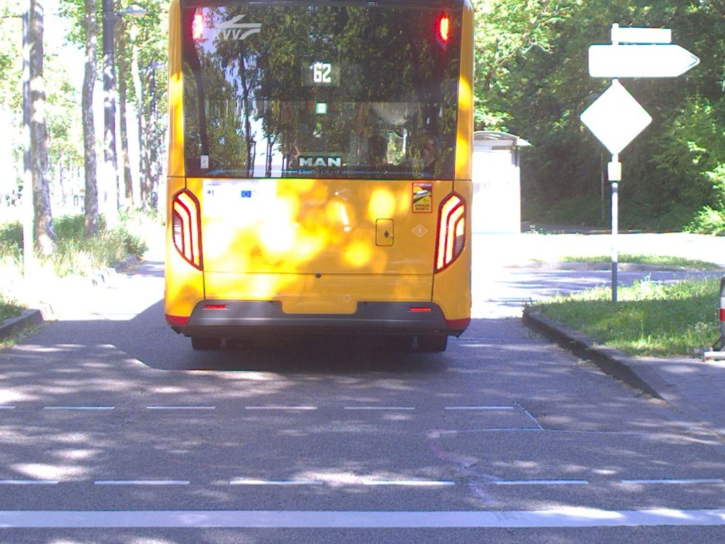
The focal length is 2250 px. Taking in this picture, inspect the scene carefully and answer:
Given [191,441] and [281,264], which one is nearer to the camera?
[191,441]

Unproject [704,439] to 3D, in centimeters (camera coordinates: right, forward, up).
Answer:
(216, 1425, -105)

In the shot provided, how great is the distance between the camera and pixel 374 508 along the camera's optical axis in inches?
442

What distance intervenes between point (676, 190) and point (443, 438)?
56869mm

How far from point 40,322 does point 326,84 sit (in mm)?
7323

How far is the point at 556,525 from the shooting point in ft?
34.8

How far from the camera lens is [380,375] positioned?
1910 cm

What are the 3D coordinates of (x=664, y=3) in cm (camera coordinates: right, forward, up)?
(851, 6321, 749)

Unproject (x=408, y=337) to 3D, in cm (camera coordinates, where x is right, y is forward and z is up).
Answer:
(37, 1831, -53)

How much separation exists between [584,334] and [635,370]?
140 inches

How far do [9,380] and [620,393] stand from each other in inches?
191

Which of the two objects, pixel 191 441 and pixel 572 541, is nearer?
pixel 572 541

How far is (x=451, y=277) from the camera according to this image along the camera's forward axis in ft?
58.8

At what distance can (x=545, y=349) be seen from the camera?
72.2 ft

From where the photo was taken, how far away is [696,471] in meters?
12.6

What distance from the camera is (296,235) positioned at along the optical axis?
17.9 m

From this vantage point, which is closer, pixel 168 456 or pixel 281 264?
pixel 168 456

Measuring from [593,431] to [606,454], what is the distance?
59.6 inches

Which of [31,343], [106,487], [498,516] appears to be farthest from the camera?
[31,343]

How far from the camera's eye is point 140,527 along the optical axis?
34.1 feet

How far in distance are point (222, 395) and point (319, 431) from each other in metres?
2.58

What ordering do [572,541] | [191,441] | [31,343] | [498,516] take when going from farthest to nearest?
[31,343], [191,441], [498,516], [572,541]

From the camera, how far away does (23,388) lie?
17.4 meters
